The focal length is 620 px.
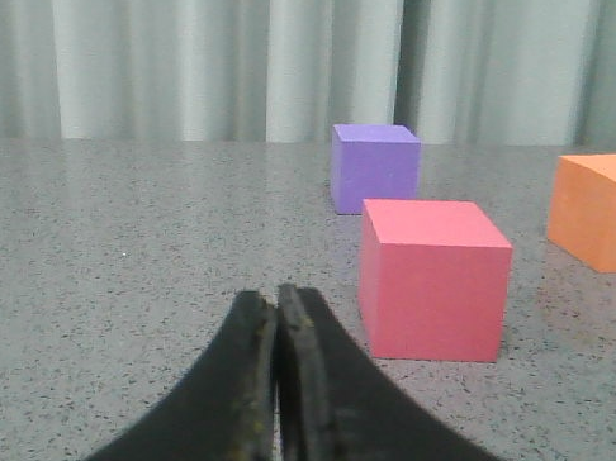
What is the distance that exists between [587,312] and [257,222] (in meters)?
0.226

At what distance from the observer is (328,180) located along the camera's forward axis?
574 millimetres

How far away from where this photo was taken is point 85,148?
2.129 ft

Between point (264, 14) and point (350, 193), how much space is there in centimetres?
29.5

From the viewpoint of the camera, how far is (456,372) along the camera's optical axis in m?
0.299

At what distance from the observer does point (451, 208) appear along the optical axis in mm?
332

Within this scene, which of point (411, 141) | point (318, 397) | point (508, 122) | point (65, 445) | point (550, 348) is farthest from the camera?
point (508, 122)

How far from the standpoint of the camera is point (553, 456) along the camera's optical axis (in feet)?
0.824

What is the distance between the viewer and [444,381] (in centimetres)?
29.2

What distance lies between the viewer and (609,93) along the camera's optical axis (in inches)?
29.71

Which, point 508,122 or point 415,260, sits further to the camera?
point 508,122

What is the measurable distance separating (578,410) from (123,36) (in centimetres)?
59.0

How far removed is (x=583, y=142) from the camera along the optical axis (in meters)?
0.777

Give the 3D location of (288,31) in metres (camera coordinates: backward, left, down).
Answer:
(-0.659, 0.021, -0.216)

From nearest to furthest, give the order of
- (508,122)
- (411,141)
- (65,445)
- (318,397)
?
(318,397) → (65,445) → (411,141) → (508,122)

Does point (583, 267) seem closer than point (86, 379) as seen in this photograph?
No

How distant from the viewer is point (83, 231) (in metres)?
0.438

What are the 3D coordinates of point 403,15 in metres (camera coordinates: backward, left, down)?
(-0.696, -0.108, -0.242)

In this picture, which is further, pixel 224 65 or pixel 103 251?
pixel 224 65

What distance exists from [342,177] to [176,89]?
0.300 metres

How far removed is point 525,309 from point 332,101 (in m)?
0.422

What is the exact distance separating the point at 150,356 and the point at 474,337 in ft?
0.505

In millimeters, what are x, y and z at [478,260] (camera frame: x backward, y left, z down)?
(-287, -77, 13)
